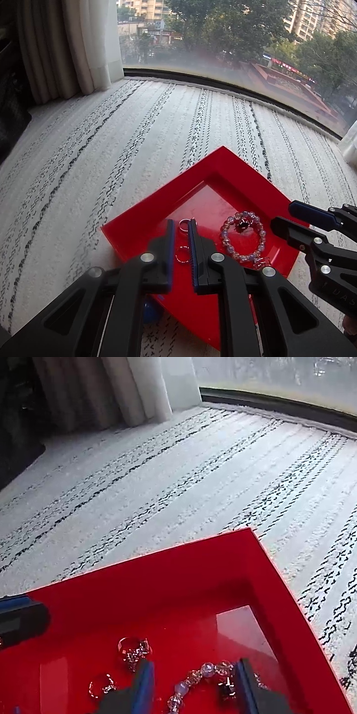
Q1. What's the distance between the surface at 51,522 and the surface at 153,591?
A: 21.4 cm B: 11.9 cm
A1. A

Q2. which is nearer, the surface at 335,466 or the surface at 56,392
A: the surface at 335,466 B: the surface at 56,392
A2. A

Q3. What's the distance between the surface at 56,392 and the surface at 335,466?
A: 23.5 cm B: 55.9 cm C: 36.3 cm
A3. B

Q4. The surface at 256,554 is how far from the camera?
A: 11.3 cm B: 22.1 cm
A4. B

